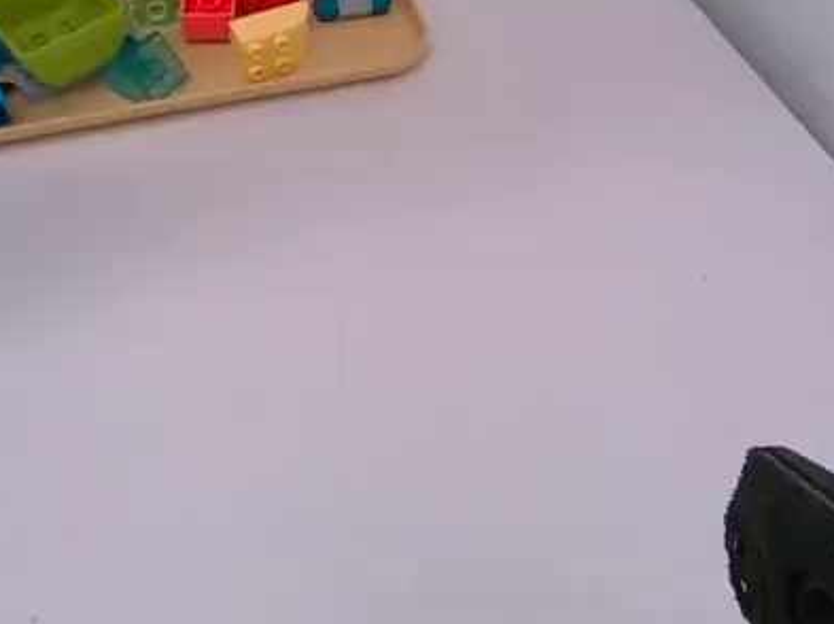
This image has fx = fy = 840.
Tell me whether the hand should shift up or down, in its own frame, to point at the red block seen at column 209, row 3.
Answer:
down
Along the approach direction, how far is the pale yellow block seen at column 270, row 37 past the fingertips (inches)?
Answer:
15.3
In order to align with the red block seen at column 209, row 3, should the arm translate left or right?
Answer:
left
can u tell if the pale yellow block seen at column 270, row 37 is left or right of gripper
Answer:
left
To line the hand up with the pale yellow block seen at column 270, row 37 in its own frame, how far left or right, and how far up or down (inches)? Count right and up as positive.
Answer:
[-1.5, -2.0]
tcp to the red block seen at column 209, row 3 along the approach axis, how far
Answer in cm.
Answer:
42.9
